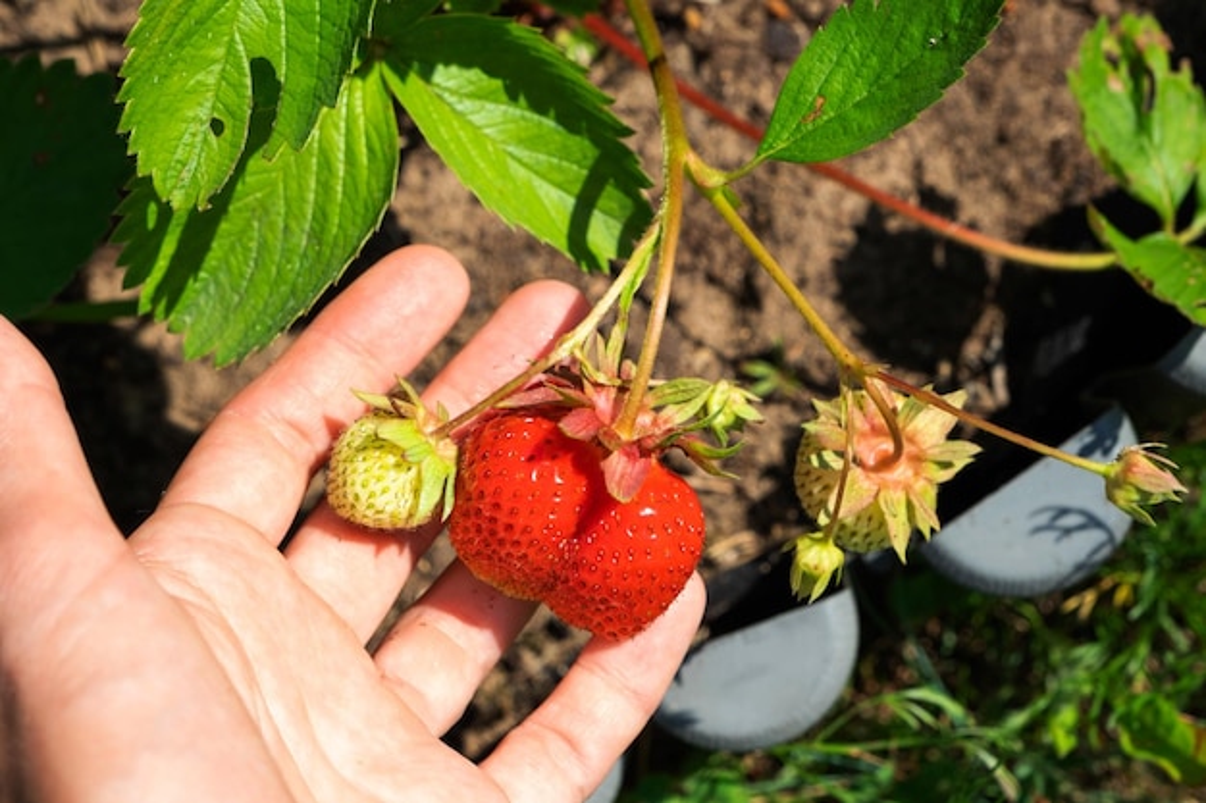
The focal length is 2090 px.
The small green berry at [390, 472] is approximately 2.5 centimeters in width.
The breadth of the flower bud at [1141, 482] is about 1.4 centimeters.
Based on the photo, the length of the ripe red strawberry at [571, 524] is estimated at 4.9 centimeters.
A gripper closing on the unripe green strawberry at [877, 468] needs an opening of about 3.2 centimeters.
